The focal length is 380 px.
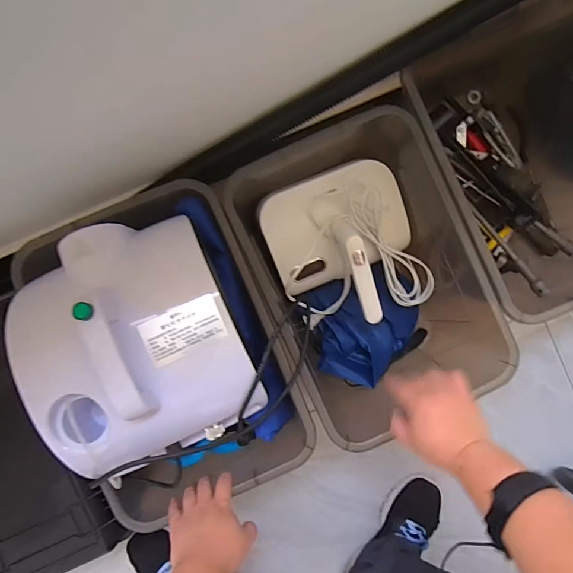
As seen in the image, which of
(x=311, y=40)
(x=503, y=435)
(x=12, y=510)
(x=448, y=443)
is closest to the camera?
(x=448, y=443)

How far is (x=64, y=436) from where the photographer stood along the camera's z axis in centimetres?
44.9

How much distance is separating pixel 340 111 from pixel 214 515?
25.49 inches

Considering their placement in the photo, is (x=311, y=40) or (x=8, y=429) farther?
(x=311, y=40)

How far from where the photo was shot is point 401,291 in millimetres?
672

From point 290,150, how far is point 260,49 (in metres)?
0.265

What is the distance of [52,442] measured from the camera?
1.454ft

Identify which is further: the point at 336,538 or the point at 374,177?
the point at 336,538

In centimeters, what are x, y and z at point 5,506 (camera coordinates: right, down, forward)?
(-42.0, 33.0, 56.9)

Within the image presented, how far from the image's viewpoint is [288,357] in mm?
541

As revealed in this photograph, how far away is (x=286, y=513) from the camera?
30.36 inches

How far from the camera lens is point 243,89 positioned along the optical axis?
74.0 centimetres

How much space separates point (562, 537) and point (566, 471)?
0.609m

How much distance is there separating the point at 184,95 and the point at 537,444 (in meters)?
0.974

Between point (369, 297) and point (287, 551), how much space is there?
21.82 inches

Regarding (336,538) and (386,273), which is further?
(336,538)

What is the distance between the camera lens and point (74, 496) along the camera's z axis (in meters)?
0.555

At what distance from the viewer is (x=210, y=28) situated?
67.6 centimetres

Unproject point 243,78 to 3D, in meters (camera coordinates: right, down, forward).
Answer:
(-0.082, -0.398, 0.729)

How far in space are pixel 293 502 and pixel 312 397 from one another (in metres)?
0.362

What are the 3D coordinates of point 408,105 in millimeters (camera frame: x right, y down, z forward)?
(180, -265, 559)

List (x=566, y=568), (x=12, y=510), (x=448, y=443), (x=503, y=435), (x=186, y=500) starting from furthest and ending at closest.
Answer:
(x=503, y=435) → (x=12, y=510) → (x=186, y=500) → (x=448, y=443) → (x=566, y=568)

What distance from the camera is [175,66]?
682 millimetres
